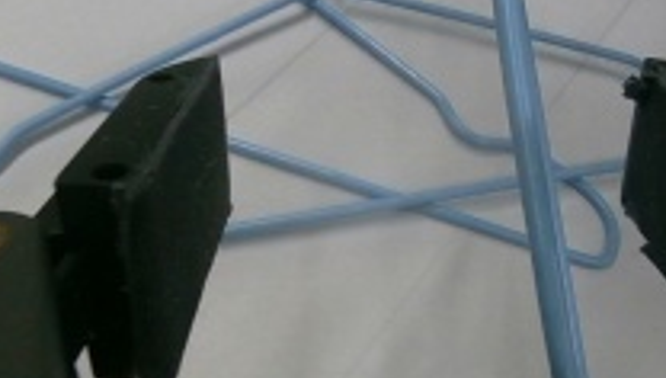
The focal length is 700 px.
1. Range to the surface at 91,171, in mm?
81 millimetres
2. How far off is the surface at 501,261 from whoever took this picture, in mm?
243 millimetres
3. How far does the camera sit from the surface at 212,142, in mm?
105 millimetres
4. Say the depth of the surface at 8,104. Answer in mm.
252 millimetres
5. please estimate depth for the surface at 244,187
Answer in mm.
246 millimetres
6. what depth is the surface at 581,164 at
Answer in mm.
267 millimetres
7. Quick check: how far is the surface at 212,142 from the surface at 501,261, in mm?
161 millimetres
